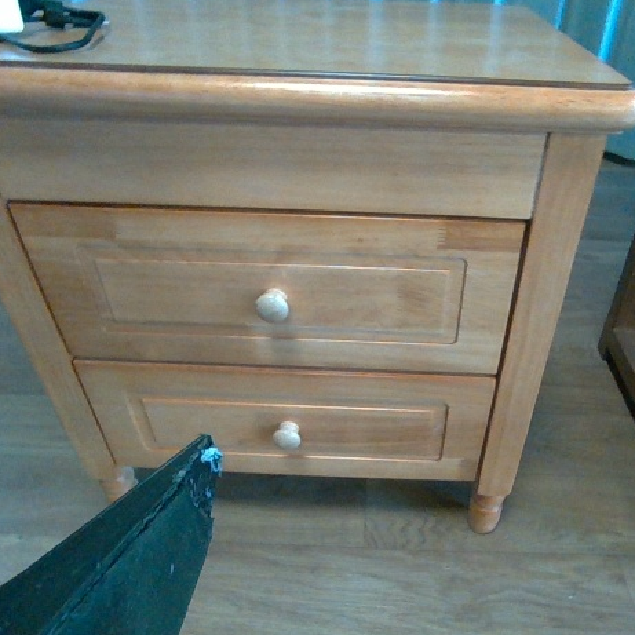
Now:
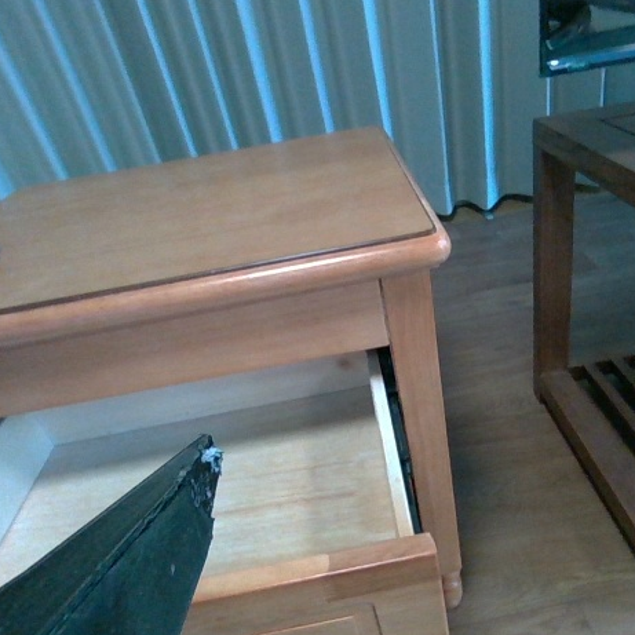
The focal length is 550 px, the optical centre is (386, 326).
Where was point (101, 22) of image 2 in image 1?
out of view
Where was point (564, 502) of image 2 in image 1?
[615, 458]
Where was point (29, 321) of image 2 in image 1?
[149, 86]
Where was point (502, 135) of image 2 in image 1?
hidden
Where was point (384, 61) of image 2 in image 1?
out of view
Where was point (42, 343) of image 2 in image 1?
[154, 120]
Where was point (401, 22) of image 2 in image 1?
out of view
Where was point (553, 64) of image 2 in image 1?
out of view
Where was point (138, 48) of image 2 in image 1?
out of view
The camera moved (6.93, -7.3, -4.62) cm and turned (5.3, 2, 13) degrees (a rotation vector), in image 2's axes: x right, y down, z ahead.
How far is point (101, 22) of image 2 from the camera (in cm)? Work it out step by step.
Match in image 1: out of view, so can't triangulate
Depth by eye ≈ 129.0 cm
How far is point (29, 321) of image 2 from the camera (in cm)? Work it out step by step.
Match in image 1: (149, 86)
Lens distortion: small
Without the rotation = (149, 86) rotated by (-5.3, -2, -13) degrees = (92, 200)
Shift in y = 200 − 321 = -121 px
Pixels from centre = 200 − 326 = -126 px
Depth = (focal length × move down − pixels from centre × move ahead) ÷ shift = (550 × (-7.3) − (-126) × (-4.62)) ÷ (-121) = (-4015 − 582.12) ÷ (-121) = -4597.12 ÷ (-121) = 38.0 cm
